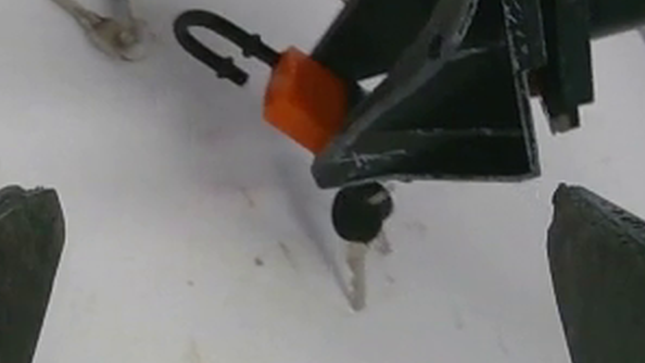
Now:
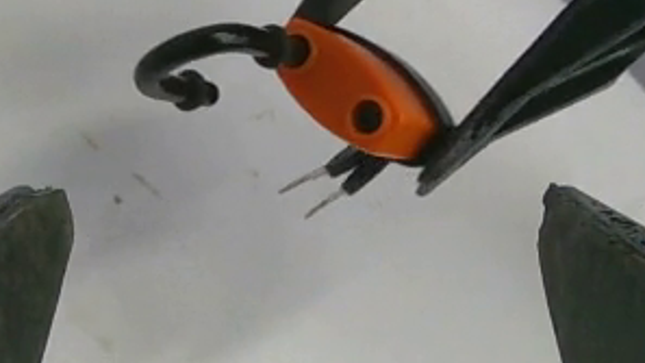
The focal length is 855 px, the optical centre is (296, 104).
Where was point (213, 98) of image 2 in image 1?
moved
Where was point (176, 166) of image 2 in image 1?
[320, 246]
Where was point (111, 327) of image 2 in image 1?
out of view
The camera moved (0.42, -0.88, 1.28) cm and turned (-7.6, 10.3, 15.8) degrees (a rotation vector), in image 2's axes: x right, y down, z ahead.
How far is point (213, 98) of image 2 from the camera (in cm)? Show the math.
Match in image 1: it moved, so can't triangulate
Depth by eye ≈ 21.7 cm
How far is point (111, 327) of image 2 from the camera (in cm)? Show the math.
Match in image 1: out of view, so can't triangulate
Depth by eye ≈ 29.6 cm
